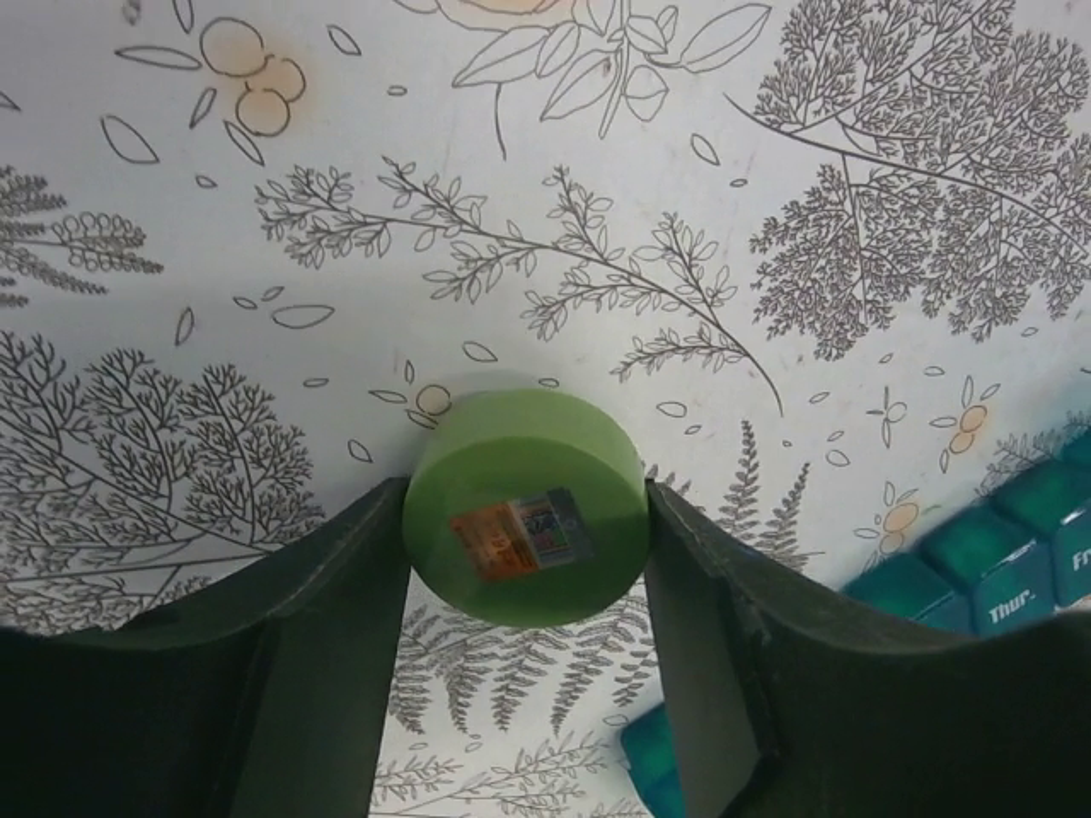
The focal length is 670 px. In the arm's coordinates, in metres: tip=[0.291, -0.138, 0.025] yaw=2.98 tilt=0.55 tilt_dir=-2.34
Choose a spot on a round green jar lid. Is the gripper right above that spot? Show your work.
Round green jar lid: pixel (524, 518)
Where the gripper would land: (525, 495)
Error right in the image ~ -0.006 m
Error up in the image ~ 0.005 m, ignoring height (the point only appears below the landing spot because of the viewpoint)
Image right, in the arm's axes = (cos(yaw), sin(yaw)) = (cos(2.98), sin(2.98)) = (-0.987, 0.161)
Image up, in the arm's axes = (-sin(yaw), cos(yaw)) = (-0.161, -0.987)
Move = error right * image right + error up * image up = -0.006 * (-0.987, 0.161) + 0.005 * (-0.161, -0.987) = (0.005, -0.006) m
New position = tip + move = (0.291, -0.138) + (0.005, -0.006) = (0.296, -0.144) m
Distance to move = sqrt(0.005**2 + (-0.006)**2) = 0.008 m
Lined up (within 0.02 m)? 0.008 < 0.02, so yes
